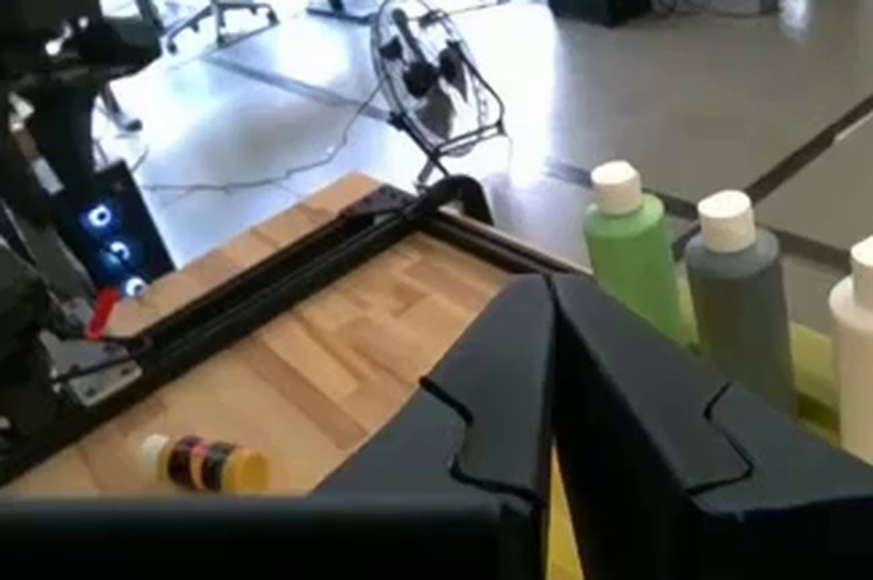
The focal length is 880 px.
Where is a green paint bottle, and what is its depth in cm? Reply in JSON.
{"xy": [627, 232], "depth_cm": 51.1}
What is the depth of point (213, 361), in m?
0.74
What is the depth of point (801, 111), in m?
2.62
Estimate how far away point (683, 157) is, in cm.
257.5
